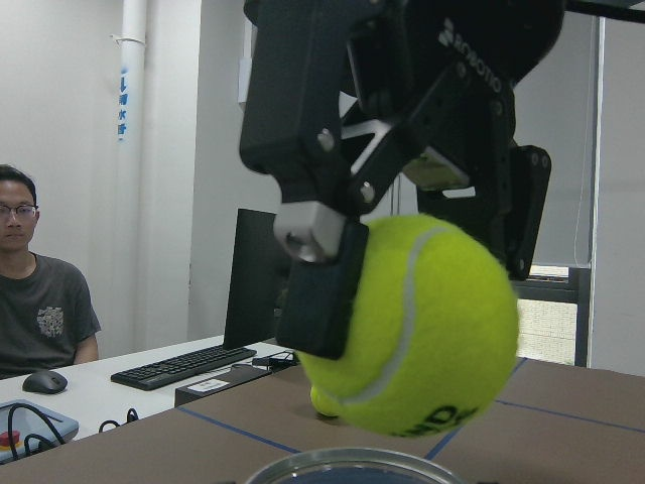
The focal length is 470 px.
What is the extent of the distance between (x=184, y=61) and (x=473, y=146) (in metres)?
2.539

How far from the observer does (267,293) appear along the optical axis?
1162 millimetres

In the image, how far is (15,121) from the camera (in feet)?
7.134

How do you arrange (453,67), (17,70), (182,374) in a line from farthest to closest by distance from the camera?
(17,70) → (182,374) → (453,67)

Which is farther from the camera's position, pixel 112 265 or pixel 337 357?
pixel 112 265

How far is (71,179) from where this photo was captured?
7.853ft

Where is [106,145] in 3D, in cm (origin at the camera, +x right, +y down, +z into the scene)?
(-115.4, -52.5, 249.5)

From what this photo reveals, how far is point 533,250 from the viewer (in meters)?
0.205

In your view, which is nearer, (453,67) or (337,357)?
(337,357)

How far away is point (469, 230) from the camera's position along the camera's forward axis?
188 mm

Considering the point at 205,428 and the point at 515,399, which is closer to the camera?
the point at 205,428

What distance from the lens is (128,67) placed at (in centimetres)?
243.7

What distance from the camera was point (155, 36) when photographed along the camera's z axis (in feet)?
8.231

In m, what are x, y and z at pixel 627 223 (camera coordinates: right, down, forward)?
(1.378, -0.094, 2.109)

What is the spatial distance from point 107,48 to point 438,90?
284.5 cm

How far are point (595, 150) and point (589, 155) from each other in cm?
3.4

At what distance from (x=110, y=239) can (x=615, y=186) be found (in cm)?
249.2

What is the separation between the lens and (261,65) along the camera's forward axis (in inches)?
4.97

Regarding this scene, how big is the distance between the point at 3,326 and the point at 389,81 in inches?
64.67

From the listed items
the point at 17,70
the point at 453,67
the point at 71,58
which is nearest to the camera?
the point at 453,67

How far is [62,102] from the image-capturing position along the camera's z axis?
2344mm

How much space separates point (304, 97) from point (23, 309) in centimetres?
165.9

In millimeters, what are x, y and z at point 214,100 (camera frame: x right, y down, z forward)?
(-575, -762, 2481)
